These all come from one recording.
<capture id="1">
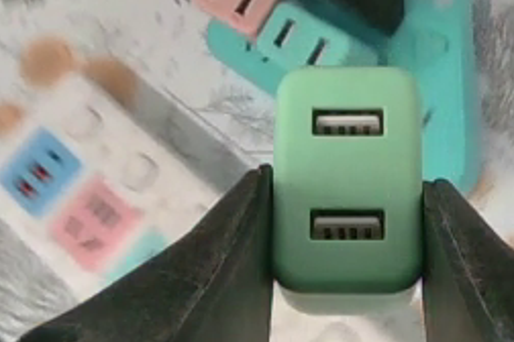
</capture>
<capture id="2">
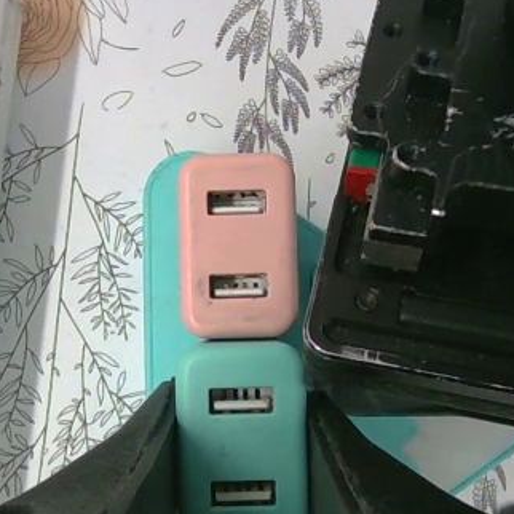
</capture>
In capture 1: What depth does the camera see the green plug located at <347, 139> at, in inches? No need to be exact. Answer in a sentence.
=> From where the picture was taken, the green plug located at <347, 139> is about 5in away.
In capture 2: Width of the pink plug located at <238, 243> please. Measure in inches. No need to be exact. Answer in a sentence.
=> The width across the pink plug located at <238, 243> works out to 1in.
